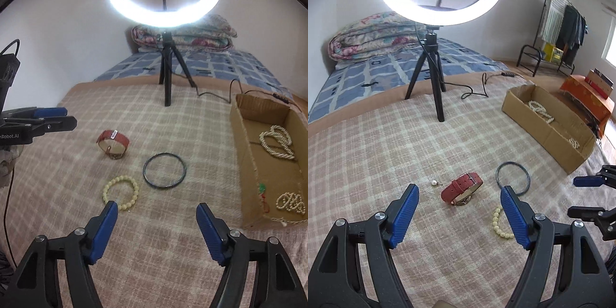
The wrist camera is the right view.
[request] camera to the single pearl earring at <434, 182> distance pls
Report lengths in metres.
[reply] Approximately 0.232 m
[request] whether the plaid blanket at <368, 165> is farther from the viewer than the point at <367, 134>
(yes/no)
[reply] No
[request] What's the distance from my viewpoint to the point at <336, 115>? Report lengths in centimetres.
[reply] Approximately 29.7 cm
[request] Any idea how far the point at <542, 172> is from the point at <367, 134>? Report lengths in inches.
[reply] Approximately 15.3 in
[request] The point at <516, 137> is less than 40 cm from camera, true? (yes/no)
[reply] Yes
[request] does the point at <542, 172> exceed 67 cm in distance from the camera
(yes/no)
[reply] No
